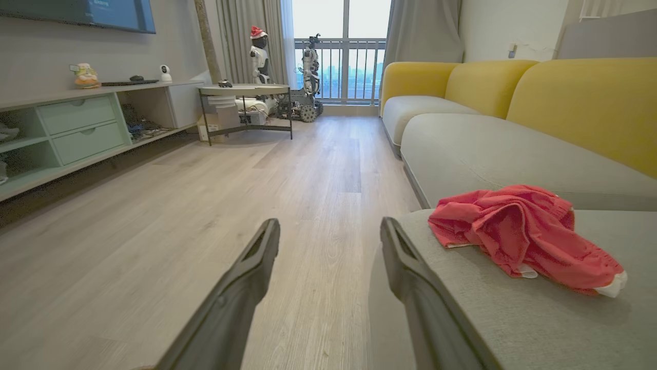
Input: For this image, determine the depth of pixel (x=205, y=72). Report lengths in meters. Reply in plain English.
Output: Pixel (x=205, y=72) is at a depth of 2.865 meters.
Input: Depth-wise, the green-drawered cabinet near (x=84, y=129) or the table near (x=244, y=91): which comes first? Reply in plain English.
Output: Comparing the green-drawered cabinet near (x=84, y=129) and the table near (x=244, y=91), the smaller distance from the camera belongs to the green-drawered cabinet.
Input: Tell me if pixel (x=295, y=278) is farther away than pixel (x=453, y=240). Answer yes or no.
Output: Yes.
Input: Has pixel (x=464, y=161) got more than 0.4 meters of space between it and the camera? Answer yes or no.
Output: Yes.
Input: distance the green-drawered cabinet near (x=84, y=129) and pixel (x=544, y=292)
Report lengths in meters. Reply in plain English.
Output: The direct distance between the green-drawered cabinet near (x=84, y=129) and pixel (x=544, y=292) works out to 1.897 meters.
